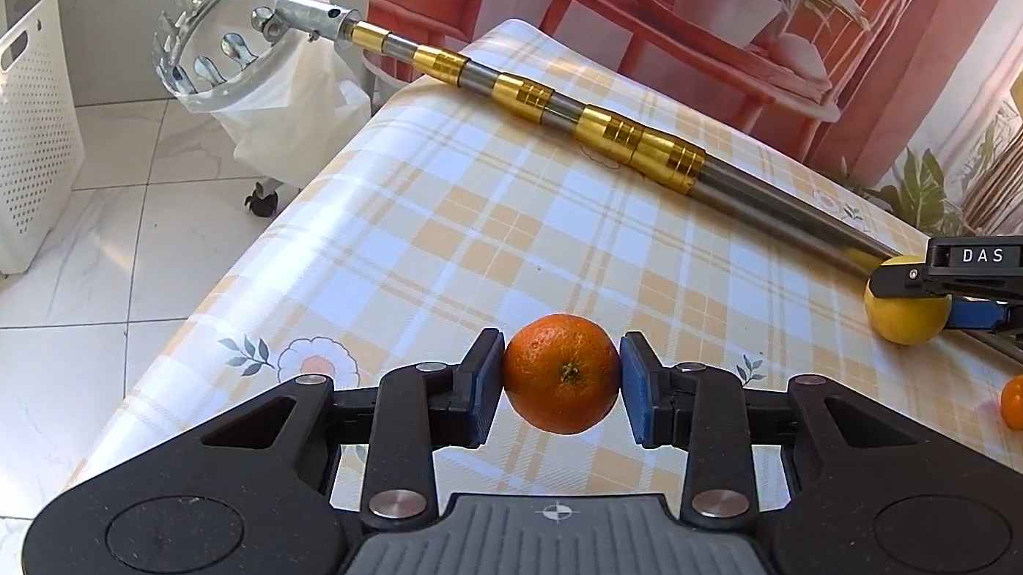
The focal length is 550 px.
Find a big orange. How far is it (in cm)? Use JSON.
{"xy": [562, 366], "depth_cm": 13.2}
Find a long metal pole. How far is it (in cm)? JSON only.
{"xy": [672, 162], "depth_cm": 32.3}
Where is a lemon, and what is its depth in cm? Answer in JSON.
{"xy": [900, 320], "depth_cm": 27.1}
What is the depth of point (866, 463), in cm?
6.2
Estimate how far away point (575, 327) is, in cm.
13.9
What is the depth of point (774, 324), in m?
0.28
